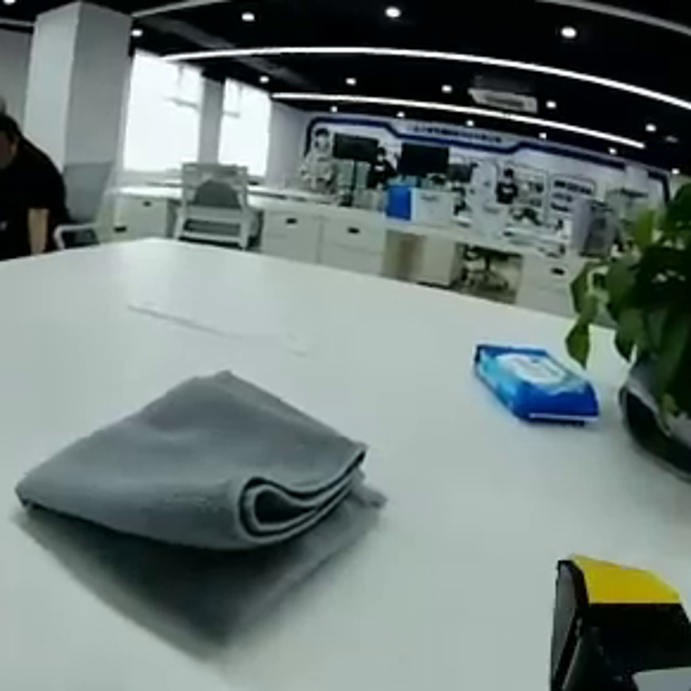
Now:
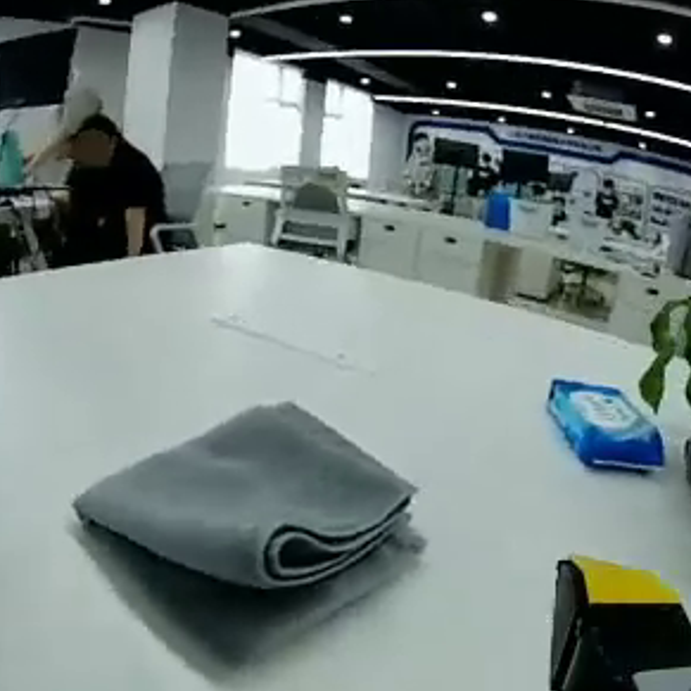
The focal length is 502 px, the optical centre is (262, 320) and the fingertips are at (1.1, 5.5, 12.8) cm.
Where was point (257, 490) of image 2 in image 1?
[212, 455]
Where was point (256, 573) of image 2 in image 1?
[233, 531]
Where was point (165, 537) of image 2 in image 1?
[124, 510]
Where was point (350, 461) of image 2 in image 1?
[299, 423]
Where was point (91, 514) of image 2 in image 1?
[35, 498]
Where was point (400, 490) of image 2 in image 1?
[354, 445]
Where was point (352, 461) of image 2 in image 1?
[301, 423]
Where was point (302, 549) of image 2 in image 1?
[275, 503]
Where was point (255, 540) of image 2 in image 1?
[227, 494]
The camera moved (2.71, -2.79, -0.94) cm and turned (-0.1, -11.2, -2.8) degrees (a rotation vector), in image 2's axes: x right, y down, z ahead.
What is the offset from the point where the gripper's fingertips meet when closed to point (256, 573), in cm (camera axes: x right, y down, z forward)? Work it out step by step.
Same point in image 1: (233, 531)
Lens distortion: large, but it has little effect on this depth
With the camera's turn undone = (233, 531) rotated by (0.1, 11.2, 2.8) degrees = (321, 532)
Parallax in x = 321 - 256 = 65 px
Pixels from centre = 321 - 262 = 59 px
Depth = (focal length * move right - pixels from centre * move ahead) / parallax = (502 * 2.71 - 59 * (-0.94)) / 65 = (1360.42 - (-55.46)) / 65 = 1415.88 / 65 = 21.8 cm
Right of the camera ≈ -0.3 cm
Down from the camera ≈ 12.1 cm
From the fingertips = (right, down, depth) - fingertips = (-0.3, 12.1, 21.8) - (1.1, 5.5, 12.8) = (-1.4, 6.6, 9.0) cm
Would the fingertips close on that exact spot? no
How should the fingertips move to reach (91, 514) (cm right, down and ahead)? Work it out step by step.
Same point in image 1: (35, 498)
Lens distortion: too large to triangulate
Depth ≈ 31.6 cm
Right of the camera ≈ -11.9 cm
Down from the camera ≈ 13.5 cm
From the fingertips = (right, down, depth) - fingertips = (-11.9, 13.5, 31.6) - (1.1, 5.5, 12.8) = (-13.0, 8.0, 18.8) cm
Would the fingertips close on that exact spot? no
